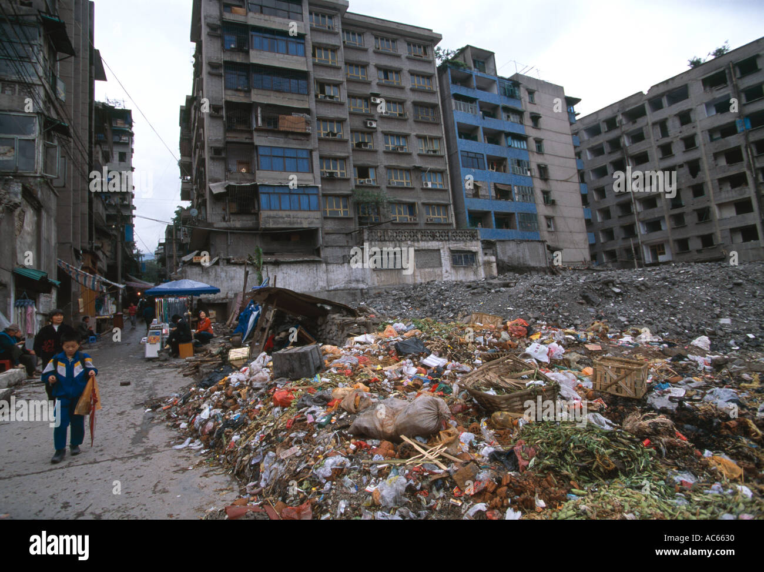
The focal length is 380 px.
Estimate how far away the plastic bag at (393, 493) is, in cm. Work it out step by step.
Opposite edges: (374, 490), (405, 490)
True span ≈ 25.7 cm
Apparent span = 405 - 374 = 31 px
Distance = focal length · true span / apparent span = 380 · 25.7 / 31 = 315.0 cm
